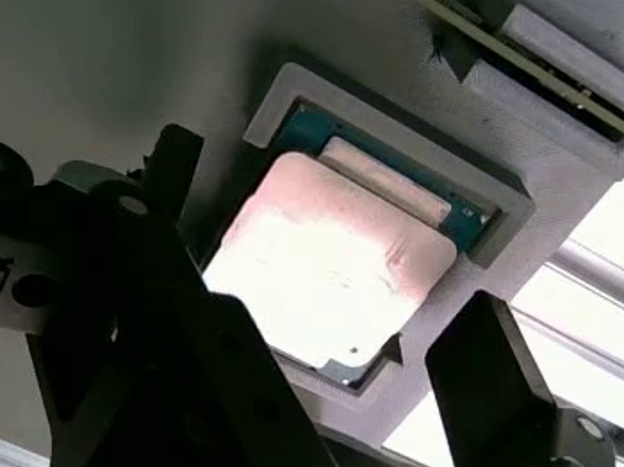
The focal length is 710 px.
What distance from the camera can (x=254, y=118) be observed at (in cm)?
13.5

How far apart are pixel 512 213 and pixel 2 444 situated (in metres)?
0.158

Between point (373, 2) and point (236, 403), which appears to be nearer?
point (236, 403)

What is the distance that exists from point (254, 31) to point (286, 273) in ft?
0.159

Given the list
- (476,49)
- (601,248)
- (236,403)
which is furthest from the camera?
(601,248)

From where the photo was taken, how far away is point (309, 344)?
0.158m

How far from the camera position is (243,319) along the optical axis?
90mm

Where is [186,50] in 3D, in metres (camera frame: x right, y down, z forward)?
(-0.025, -0.036, 0.141)

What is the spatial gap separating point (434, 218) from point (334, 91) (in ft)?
0.107

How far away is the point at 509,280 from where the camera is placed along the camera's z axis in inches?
6.50

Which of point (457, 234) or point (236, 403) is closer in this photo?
point (236, 403)

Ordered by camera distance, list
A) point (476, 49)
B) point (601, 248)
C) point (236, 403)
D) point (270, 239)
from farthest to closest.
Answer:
point (601, 248) > point (270, 239) > point (476, 49) > point (236, 403)

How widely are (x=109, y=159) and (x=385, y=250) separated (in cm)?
6.2

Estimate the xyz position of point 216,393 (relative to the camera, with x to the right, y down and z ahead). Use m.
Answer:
(-0.010, 0.017, 0.075)

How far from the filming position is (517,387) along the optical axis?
12.6cm

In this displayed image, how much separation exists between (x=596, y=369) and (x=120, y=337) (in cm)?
13.9

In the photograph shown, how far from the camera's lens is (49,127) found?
148 mm

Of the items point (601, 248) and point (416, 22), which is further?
point (601, 248)

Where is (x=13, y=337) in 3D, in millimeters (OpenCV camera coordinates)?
(-76, 26, 174)

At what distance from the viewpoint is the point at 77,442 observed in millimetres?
93

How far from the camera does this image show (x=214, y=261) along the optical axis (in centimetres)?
14.7

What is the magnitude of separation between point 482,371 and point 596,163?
1.71 inches

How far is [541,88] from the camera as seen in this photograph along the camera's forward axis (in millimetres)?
123
